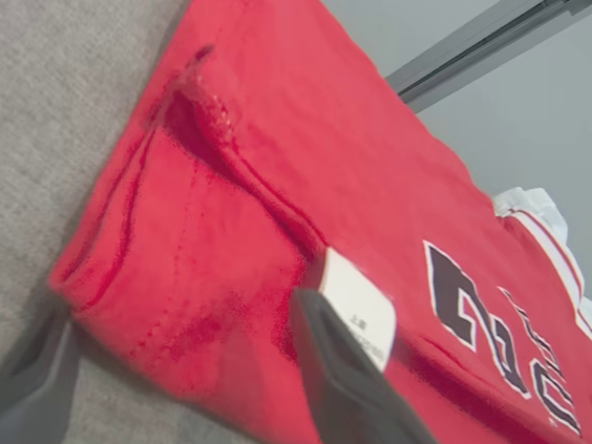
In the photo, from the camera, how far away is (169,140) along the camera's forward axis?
0.402 feet

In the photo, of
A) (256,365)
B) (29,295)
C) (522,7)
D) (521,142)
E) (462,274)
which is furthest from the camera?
(521,142)

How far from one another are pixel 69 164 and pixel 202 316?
0.140 ft

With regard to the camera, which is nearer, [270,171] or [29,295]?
[29,295]

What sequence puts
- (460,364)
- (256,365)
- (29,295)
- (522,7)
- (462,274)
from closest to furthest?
(29,295) < (256,365) < (460,364) < (462,274) < (522,7)

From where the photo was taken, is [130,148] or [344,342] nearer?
[344,342]

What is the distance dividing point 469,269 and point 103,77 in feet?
0.633

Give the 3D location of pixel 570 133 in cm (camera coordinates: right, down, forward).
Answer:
(33.3, -10.6, 71.3)

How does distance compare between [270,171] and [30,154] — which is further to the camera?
[270,171]

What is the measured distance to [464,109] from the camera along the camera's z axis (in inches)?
27.81

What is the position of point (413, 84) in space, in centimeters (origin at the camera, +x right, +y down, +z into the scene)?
(13.9, -16.7, 68.6)

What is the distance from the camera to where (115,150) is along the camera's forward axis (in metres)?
0.115

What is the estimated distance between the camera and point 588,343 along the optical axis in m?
0.372

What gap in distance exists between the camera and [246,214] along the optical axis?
0.132 m

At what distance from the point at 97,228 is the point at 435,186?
0.206m

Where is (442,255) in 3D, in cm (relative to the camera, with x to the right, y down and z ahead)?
(6.1, 1.5, 23.5)

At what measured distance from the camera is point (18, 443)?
63 millimetres

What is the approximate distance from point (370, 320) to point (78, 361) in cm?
7.8

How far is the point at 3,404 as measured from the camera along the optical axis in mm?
66

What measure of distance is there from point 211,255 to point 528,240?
0.293 metres

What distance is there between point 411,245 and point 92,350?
14.9 centimetres

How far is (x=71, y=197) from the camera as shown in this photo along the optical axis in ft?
0.330

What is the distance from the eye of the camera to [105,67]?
0.410 ft
